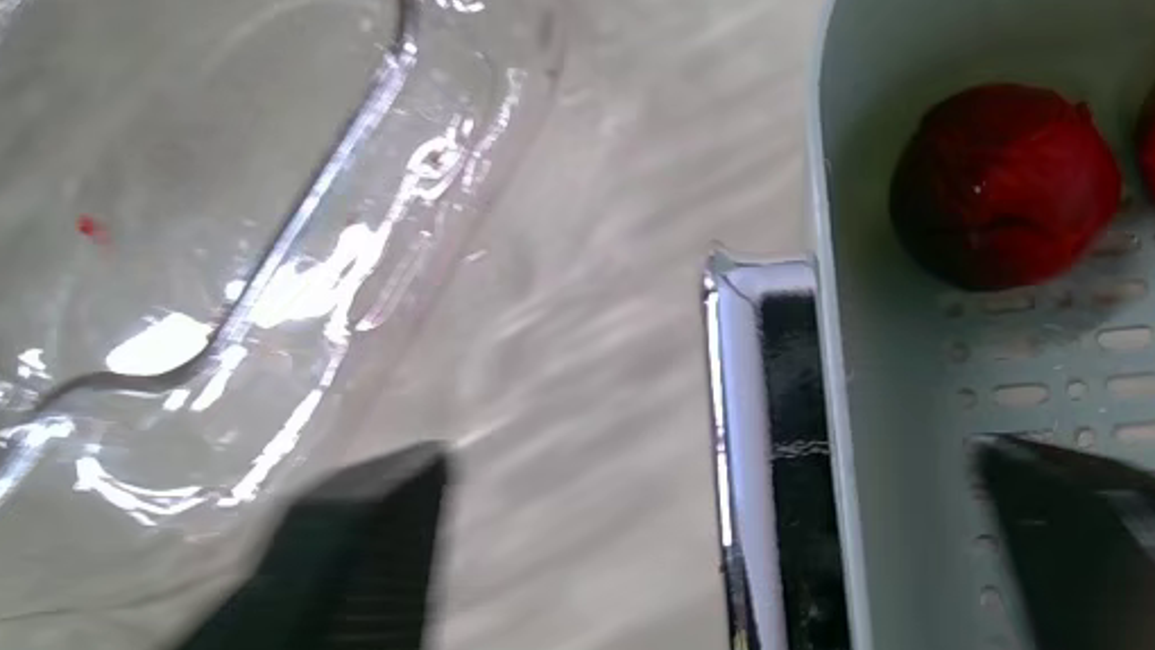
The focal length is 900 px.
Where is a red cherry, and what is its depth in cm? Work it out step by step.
Pixel: (1006, 180)
Endpoints: (951, 98), (1051, 278)
Apparent span = sqrt((1051 - 951)^2 + (278 - 98)^2) = 206 px
Real span ≈ 3.1 cm
Distance from the camera = focal length * real span / apparent span = 900 * 3.1 / 206 = 13.5 cm
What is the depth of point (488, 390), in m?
0.15
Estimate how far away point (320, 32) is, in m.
0.17
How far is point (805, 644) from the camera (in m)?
0.09
